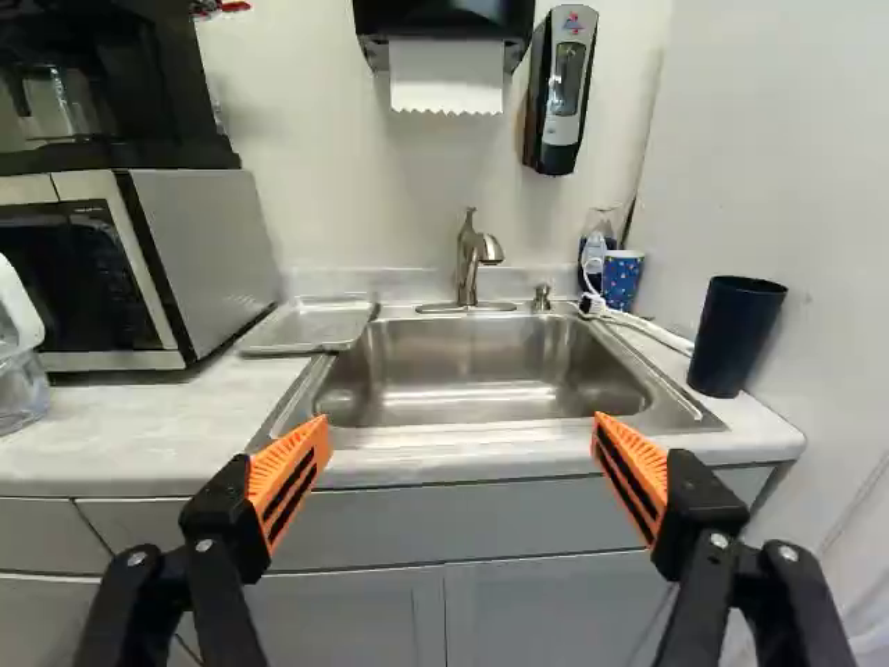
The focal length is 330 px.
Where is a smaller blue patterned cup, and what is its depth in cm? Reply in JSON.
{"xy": [621, 271], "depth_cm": 76.5}
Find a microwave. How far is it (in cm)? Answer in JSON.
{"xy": [146, 267], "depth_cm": 47.1}
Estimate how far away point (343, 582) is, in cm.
48.0
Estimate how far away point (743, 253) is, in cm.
51.5
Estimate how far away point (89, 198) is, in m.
0.42
